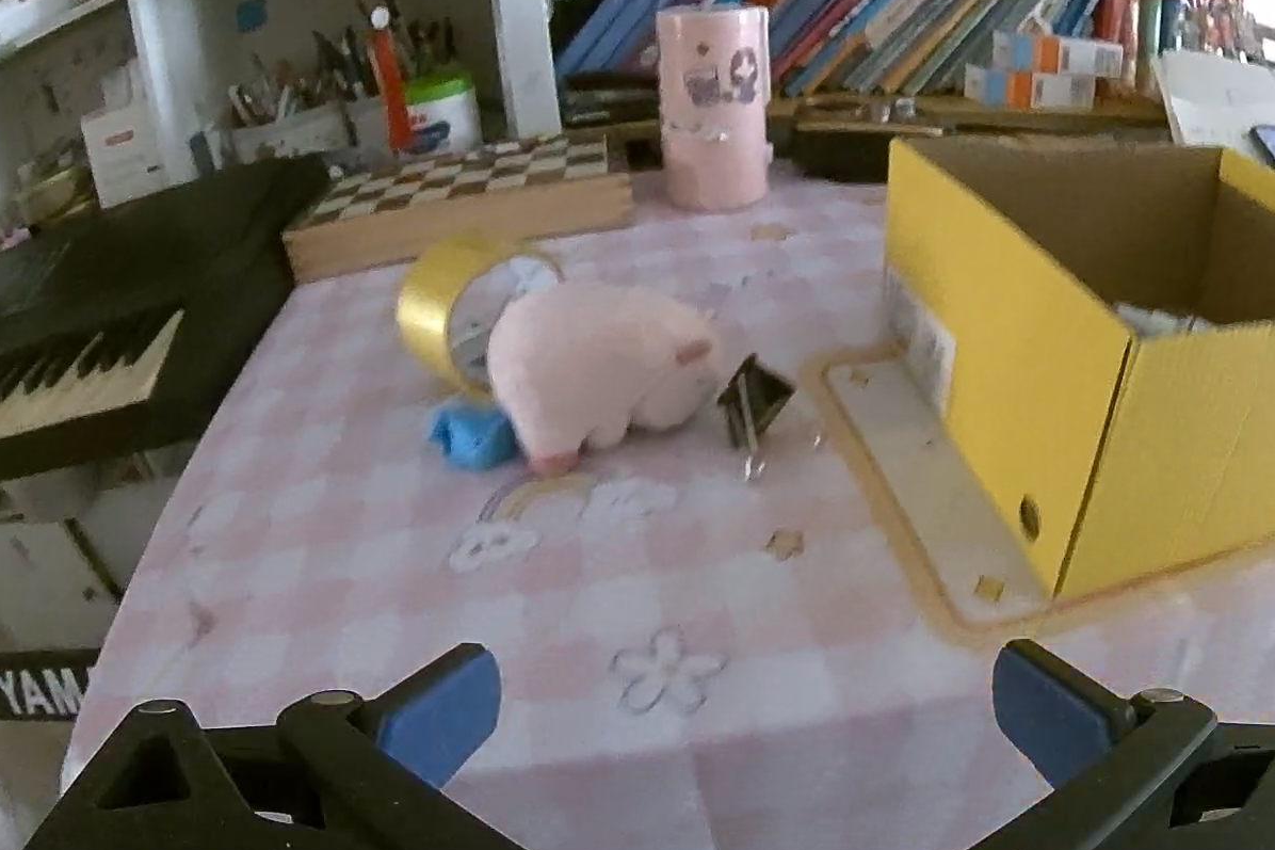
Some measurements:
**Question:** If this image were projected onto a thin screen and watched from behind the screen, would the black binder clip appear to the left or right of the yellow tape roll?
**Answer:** left

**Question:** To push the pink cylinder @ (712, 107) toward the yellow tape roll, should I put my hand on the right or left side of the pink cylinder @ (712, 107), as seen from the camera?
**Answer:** right

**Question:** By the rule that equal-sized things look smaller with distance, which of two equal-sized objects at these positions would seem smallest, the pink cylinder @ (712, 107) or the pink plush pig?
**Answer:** the pink cylinder

